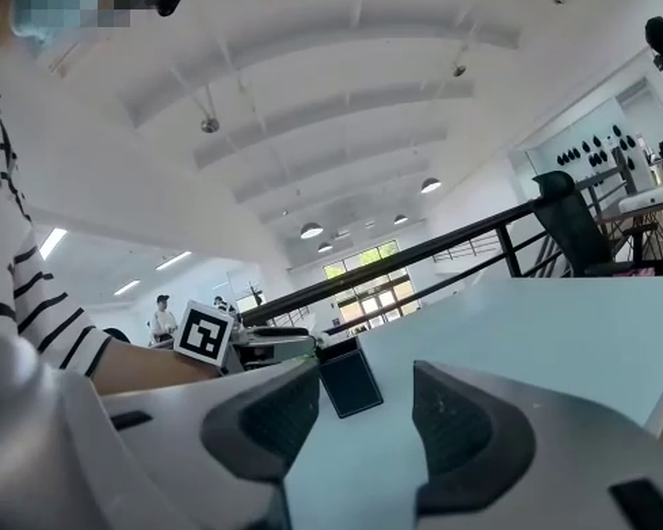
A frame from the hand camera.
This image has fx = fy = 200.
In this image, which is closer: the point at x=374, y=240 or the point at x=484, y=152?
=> The point at x=484, y=152.
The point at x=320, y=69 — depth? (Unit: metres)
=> 2.20 meters.
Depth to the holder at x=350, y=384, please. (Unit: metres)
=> 0.34 meters.
